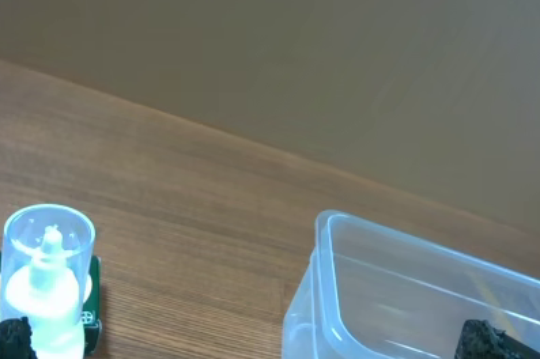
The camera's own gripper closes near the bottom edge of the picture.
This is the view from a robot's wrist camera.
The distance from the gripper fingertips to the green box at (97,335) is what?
20.0 centimetres.

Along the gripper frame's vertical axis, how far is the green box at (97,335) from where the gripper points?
12.5 centimetres down.

